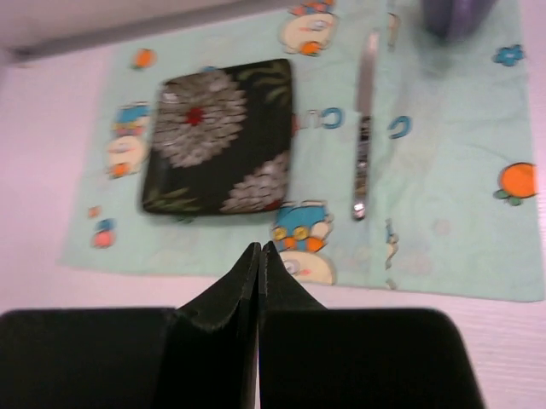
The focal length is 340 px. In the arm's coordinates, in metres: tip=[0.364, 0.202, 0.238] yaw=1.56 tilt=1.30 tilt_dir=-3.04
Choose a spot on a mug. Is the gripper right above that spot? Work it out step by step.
Mug: pixel (452, 19)
Spot straight below the gripper: (349, 303)
Error right in the picture ≈ 0.135 m
Error up in the picture ≈ 0.254 m
Picture right, in the arm's axes = (cos(yaw), sin(yaw)) = (cos(1.56), sin(1.56)) = (0.011, 1.000)
Picture up, in the arm's axes = (-sin(yaw), cos(yaw)) = (-1.000, 0.011)
Move = error right · picture right + error up · picture up = 0.135 · (0.011, 1.000) + 0.254 · (-1.000, 0.011) = (-0.253, 0.138) m
New position = tip + move = (0.364, 0.202) + (-0.253, 0.138) = (0.111, 0.340) m
Distance to move = √((-0.253)² + 0.138²) = 0.288 m
Lined up (within 0.02 m)? 0.288 ≥ 0.02, so no
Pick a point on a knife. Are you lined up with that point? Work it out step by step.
Knife: pixel (364, 91)
Spot straight below the gripper: (349, 303)
Error right in the picture ≈ 0.042 m
Error up in the picture ≈ 0.225 m
Picture right, in the arm's axes = (cos(yaw), sin(yaw)) = (cos(1.56), sin(1.56)) = (0.011, 1.000)
Picture up, in the arm's axes = (-sin(yaw), cos(yaw)) = (-1.000, 0.011)
Move = error right · picture right + error up · picture up = 0.042 · (0.011, 1.000) + 0.225 · (-1.000, 0.011) = (-0.225, 0.044) m
New position = tip + move = (0.364, 0.202) + (-0.225, 0.044) = (0.139, 0.246) m
Distance to move = √((-0.225)² + 0.044²) = 0.229 m
Lined up (within 0.02 m)? 0.229 ≥ 0.02, so no
